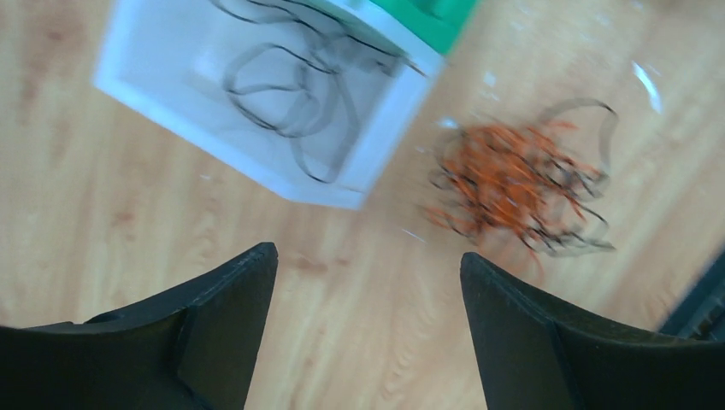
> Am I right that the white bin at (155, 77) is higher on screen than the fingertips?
Yes.
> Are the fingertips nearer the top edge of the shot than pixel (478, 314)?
Yes.
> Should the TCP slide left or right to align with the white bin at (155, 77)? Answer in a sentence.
With the gripper as reference, the white bin at (155, 77) sits to the left.
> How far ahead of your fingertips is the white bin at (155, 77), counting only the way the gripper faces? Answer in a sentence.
The approach-axis offset between the TCP and the white bin at (155, 77) is 5.0in.
